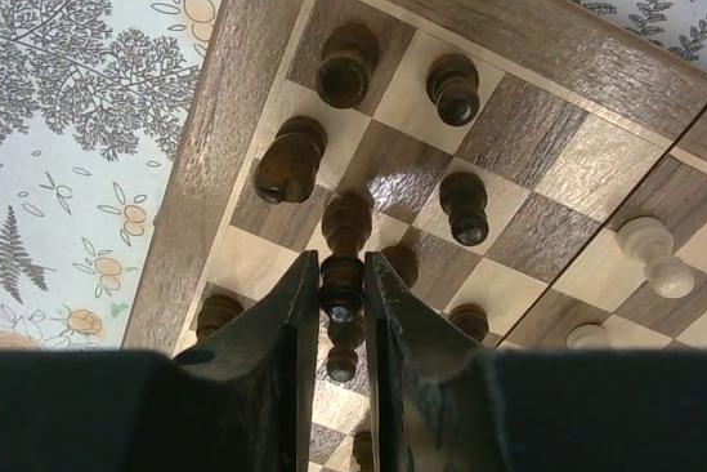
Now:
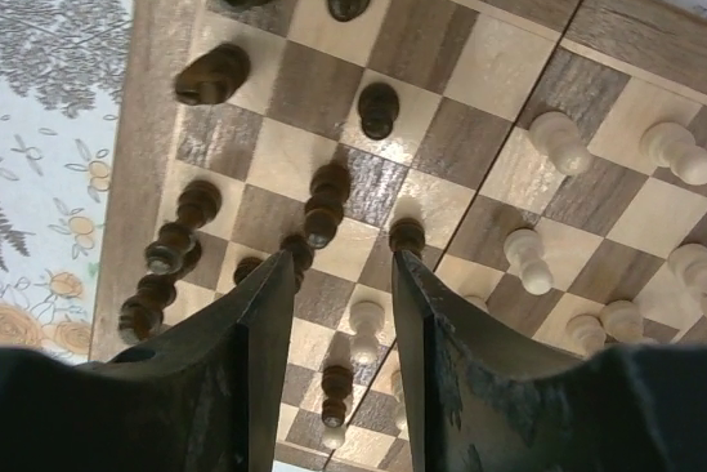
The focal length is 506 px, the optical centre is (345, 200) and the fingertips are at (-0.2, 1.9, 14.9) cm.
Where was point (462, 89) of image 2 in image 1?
[555, 186]
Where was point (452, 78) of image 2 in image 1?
[546, 173]
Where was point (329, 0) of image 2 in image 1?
[429, 87]
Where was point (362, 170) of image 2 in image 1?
[430, 254]
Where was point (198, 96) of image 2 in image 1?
[282, 194]
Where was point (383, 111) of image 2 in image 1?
[477, 216]
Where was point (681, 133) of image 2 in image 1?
out of view
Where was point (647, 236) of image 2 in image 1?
out of view
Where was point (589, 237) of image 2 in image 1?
[657, 337]
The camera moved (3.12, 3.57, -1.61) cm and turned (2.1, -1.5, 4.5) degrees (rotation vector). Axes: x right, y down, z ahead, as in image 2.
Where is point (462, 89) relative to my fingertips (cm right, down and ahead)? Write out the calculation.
Match in image 1: (555, 186)
Lens distortion: small
Without the rotation = (555, 186) rotated by (-2.1, 1.5, -4.5) degrees = (569, 187)
Shift in x = 569 − 462 = 107 px
Pixels from centre = 569 − 345 = 224 px
Depth = (focal length × move right − pixels from centre × move ahead) ÷ shift = (506 × 3.12 − 224 × (-1.61)) ÷ 107 = (1578.72 − (-360.64)) ÷ 107 = 1939.36 ÷ 107 = 18.1 cm
Right of the camera = (x − centre x) × depth ÷ focal length = (462 − 345) × 18.1 ÷ 506 = 4.2 cm
Down from the camera = (y − centre y) × depth ÷ focal length = (89 − 200) × 18.1 ÷ 506 = -4.0 cm
Offset = (right, down, depth) − fingertips = (4.2, -4.0, 18.1) − (-0.2, 1.9, 14.9) = (4.4, -5.9, 3.2) cm
Between the fingers? no
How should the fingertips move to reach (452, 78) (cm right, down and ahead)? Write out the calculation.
Match in image 1: (546, 173)
Lens distortion: small
Without the rotation = (546, 173) rotated by (-2.1, 1.5, -4.5) degrees = (559, 175)
Shift in x = 559 − 452 = 107 px
Pixels from centre = 559 − 345 = 214 px
Depth = (focal length × move right − pixels from centre × move ahead) ÷ shift = (506 × 3.12 − 214 × (-1.61)) ÷ 107 = (1578.72 − (-344.54)) ÷ 107 = 1923.26 ÷ 107 = 18.0 cm
Right of the camera = (x − centre x) × depth ÷ focal length = (452 − 345) × 18.0 ÷ 506 = 3.8 cm
Down from the camera = (y − centre y) × depth ÷ focal length = (78 − 200) × 18.0 ÷ 506 = -4.3 cm
Offset = (right, down, depth) − fingertips = (3.8, -4.3, 18.0) − (-0.2, 1.9, 14.9) = (4.0, -6.2, 3.1) cm
Between the fingers? no
